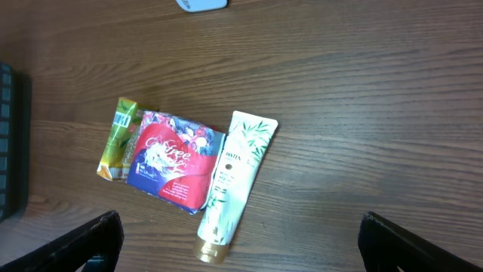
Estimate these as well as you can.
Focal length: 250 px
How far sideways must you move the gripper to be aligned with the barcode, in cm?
left by 18.6cm
